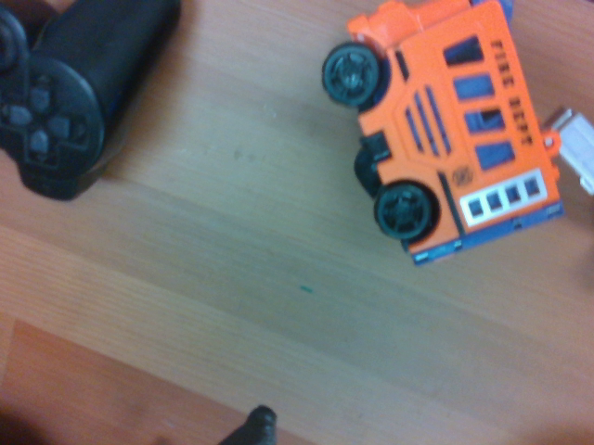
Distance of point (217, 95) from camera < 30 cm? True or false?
true
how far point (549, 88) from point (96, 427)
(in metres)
I get 0.256 m.
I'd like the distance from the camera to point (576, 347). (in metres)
The depth is 0.235 m.
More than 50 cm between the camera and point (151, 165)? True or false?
false
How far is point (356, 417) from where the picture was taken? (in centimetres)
It's about 25.9 cm away.
